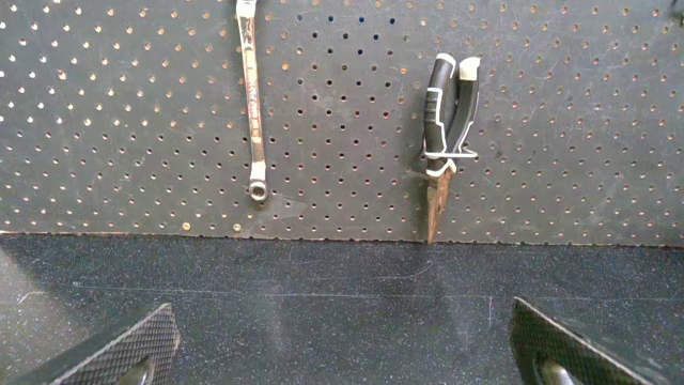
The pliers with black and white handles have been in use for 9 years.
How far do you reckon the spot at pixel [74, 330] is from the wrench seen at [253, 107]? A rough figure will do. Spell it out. twenty-two centimetres
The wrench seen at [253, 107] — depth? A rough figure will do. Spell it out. thirty centimetres
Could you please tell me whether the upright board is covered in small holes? Yes, it is.
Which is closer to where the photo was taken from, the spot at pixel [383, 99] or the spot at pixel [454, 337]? the spot at pixel [454, 337]
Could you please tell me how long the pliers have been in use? The pliers have been in use for 9 years.
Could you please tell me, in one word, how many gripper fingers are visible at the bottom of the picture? Two
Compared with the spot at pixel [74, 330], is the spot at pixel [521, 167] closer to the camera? nope
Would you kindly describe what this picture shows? A wrench and a pair of pliers with black and white handles hang on a grey pegboard above a dark speckled surface, with two textured gripper fingers in the foreground.
